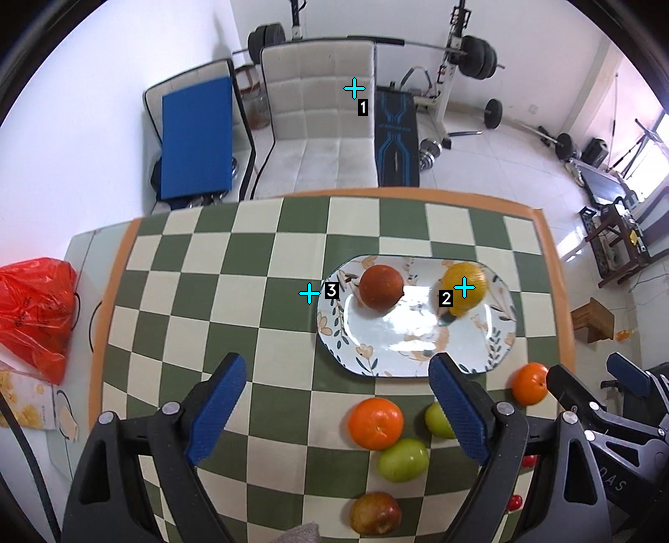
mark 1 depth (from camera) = 71.4 cm
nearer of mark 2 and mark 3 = mark 2
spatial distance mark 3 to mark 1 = 79.9 cm
